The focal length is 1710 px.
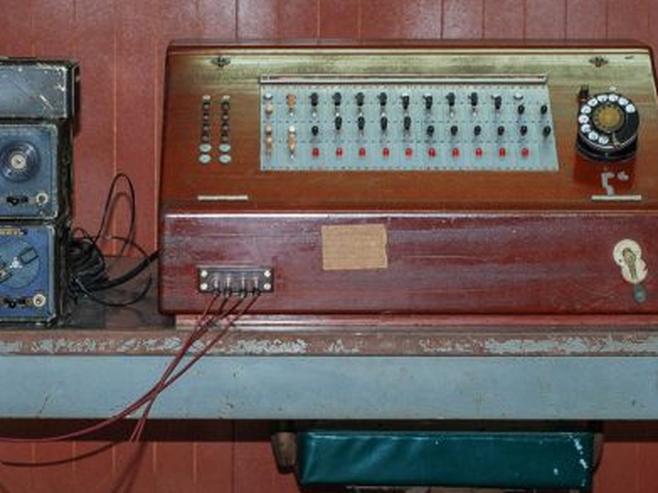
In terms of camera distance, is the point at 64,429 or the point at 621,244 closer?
the point at 621,244

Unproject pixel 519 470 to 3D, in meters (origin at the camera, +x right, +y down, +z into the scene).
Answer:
(0.36, 0.42, 3.25)

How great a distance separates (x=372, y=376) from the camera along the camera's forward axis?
2723mm

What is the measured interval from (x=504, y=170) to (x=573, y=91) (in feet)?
0.77

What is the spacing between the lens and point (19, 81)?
2.79 meters

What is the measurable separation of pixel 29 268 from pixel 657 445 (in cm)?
175

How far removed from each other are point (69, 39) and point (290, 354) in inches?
51.9

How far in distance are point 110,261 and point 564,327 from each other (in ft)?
3.38

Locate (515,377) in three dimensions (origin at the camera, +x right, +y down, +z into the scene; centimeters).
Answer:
(30, 21, 272)

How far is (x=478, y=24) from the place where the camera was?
12.3ft

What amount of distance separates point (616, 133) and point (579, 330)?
353mm

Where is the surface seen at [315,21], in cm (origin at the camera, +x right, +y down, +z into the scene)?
(-3, -50, 375)

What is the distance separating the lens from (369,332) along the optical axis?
2728 mm

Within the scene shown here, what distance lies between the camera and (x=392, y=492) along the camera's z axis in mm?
3563

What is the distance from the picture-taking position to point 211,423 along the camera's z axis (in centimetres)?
387

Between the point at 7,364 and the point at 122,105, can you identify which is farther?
the point at 122,105

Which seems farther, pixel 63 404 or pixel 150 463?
pixel 150 463

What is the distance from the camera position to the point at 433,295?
2.77 metres

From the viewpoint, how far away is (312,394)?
8.93ft

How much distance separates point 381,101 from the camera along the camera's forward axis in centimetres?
297

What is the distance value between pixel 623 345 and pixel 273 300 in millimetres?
560
